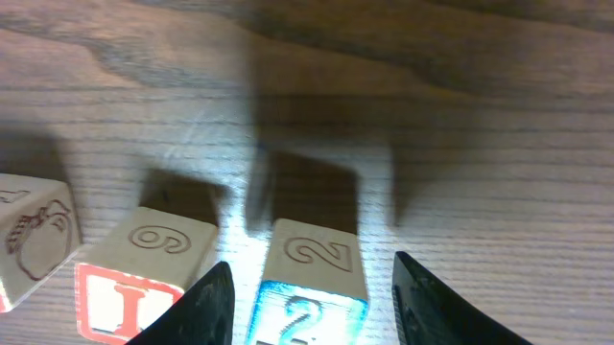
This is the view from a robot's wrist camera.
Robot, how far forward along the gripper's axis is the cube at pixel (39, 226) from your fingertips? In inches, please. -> 0.3 in more.
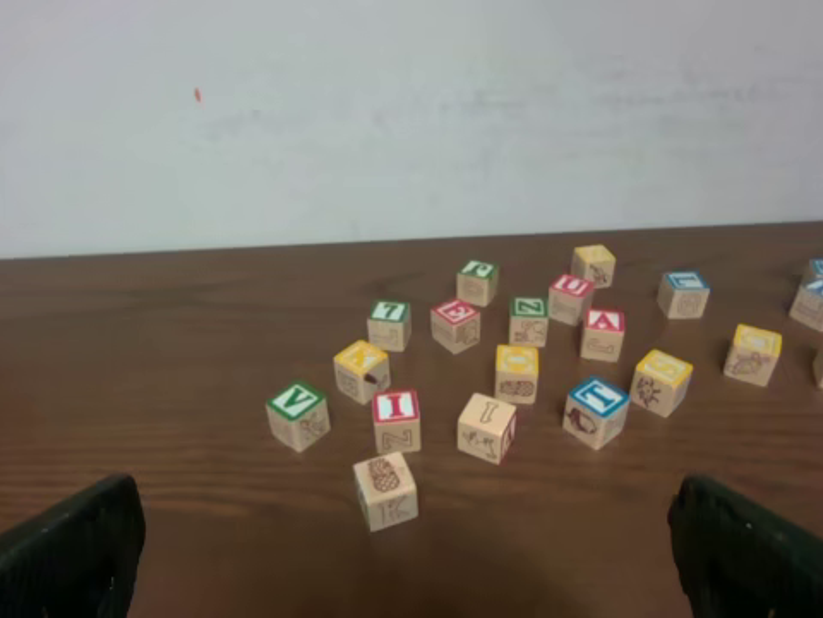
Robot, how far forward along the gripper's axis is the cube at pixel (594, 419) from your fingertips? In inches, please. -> 8.7 in more.
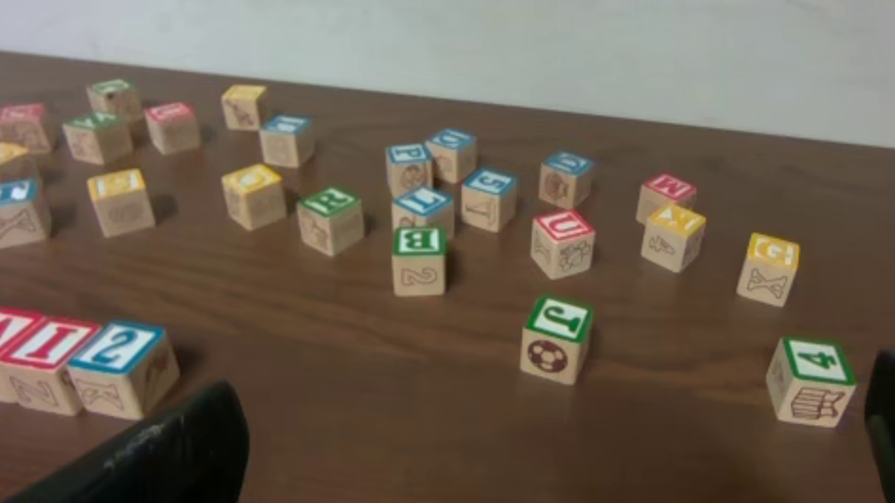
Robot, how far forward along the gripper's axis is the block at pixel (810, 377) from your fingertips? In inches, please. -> 6.3 in more.
